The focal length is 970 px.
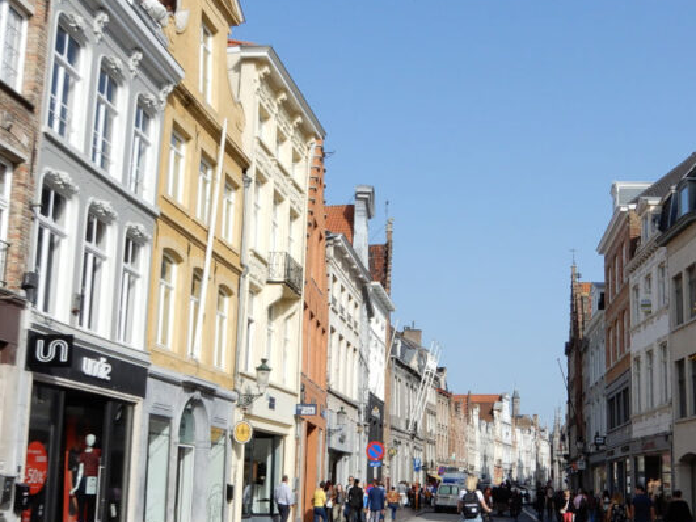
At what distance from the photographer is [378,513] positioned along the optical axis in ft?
103

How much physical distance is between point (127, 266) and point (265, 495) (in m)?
11.7

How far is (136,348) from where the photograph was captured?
20.1 meters

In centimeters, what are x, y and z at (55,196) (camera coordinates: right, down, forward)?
(-515, -113, 1775)

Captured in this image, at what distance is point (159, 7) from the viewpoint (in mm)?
20962

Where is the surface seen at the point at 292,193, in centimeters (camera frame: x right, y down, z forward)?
(-177, -218, 3219)

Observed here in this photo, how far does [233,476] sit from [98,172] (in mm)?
10204

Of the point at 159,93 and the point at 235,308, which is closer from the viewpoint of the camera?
the point at 159,93

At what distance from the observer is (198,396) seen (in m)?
23.3

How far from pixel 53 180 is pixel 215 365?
29.3 ft

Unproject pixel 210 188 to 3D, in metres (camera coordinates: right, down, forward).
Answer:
(-3.43, -1.80, 24.94)

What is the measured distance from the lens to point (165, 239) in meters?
21.8

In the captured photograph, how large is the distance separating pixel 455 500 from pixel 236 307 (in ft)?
119

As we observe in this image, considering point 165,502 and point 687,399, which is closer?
point 165,502

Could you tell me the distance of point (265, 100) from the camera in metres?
29.4

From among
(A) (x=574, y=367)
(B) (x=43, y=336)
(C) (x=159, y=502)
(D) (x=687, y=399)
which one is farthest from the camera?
(A) (x=574, y=367)

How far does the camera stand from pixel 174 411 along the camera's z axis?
71.8 ft

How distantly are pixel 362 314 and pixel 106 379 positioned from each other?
3007cm

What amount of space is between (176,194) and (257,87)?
6.78 meters

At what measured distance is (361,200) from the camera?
52.1 meters

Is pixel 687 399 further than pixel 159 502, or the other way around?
pixel 687 399

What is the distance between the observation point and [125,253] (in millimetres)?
20093

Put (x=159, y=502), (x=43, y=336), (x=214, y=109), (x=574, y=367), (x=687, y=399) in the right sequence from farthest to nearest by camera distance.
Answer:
(x=574, y=367)
(x=687, y=399)
(x=214, y=109)
(x=159, y=502)
(x=43, y=336)
